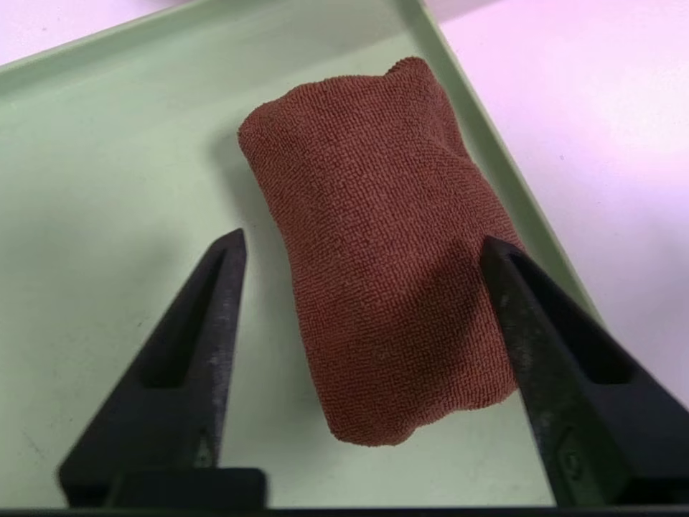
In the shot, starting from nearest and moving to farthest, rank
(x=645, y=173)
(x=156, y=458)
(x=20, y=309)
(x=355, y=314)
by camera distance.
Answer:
(x=156, y=458), (x=355, y=314), (x=20, y=309), (x=645, y=173)

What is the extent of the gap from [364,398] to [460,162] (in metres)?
0.08

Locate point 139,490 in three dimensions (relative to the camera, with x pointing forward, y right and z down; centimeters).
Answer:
(6.1, -2.8, 3.1)

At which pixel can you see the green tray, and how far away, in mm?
(11,216), 184 mm

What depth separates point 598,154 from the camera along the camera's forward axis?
0.23m

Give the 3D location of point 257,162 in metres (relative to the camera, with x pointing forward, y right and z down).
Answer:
(0.160, -0.030, -0.033)

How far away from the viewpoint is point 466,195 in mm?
146

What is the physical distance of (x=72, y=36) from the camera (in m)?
0.20

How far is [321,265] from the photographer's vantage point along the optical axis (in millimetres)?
147

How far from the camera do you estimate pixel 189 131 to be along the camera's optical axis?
0.20 m

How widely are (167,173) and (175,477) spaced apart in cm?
15.9

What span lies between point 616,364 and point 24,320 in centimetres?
20.0

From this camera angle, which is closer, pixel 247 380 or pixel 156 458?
pixel 156 458

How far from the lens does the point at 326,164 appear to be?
0.14 m

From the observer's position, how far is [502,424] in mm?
194

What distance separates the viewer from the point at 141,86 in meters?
0.20

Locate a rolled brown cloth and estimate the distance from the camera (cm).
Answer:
[377, 245], 13.8 cm

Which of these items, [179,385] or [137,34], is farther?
[137,34]

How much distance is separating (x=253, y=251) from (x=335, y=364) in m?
0.07
